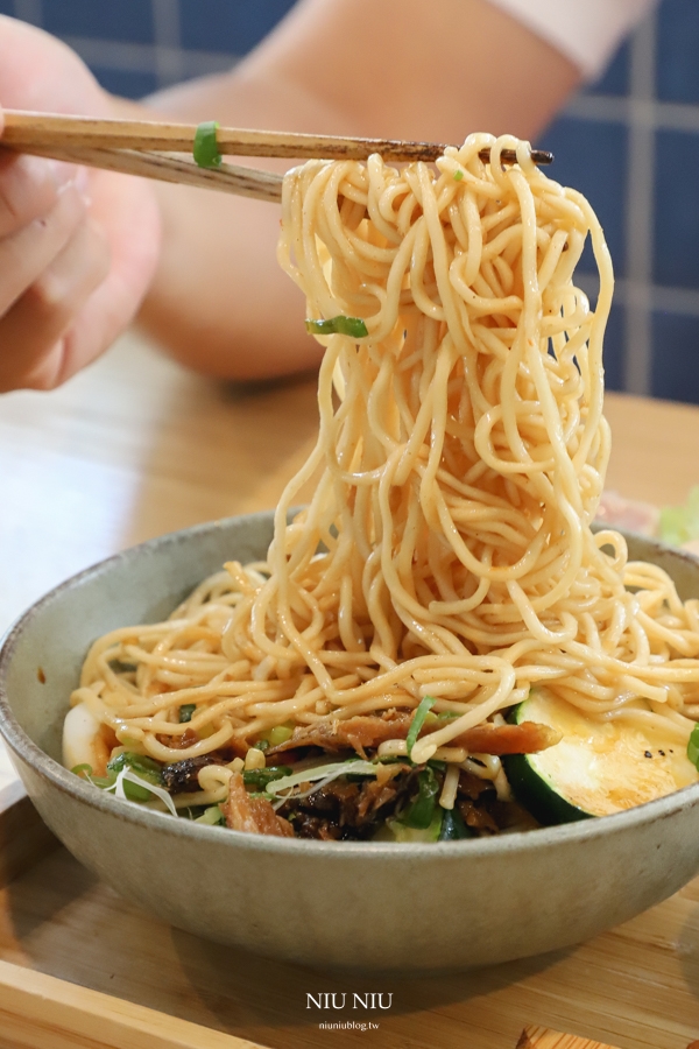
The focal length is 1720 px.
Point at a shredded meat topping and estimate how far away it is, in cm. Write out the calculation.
Location: (401, 725)
Edges: (268, 751), (559, 737)
Size in pixels = sqrt((559 - 268)^2 + (751 - 737)^2) = 291 px
Actual size: about 6.6 cm
Depth = focal length * actual size / size in pixels = 1720 * 6.6 / 291 = 39.0 cm
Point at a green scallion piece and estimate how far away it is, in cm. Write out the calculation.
Location: (339, 326)
Edges: (305, 324), (366, 328)
Size in pixels = sqrt((366 - 305)^2 + (328 - 324)^2) = 61 px
Actual size: about 1.4 cm
Depth = focal length * actual size / size in pixels = 1720 * 1.4 / 61 = 39.5 cm
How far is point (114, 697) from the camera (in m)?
0.440
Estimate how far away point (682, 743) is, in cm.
40.7
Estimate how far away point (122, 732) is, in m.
0.420
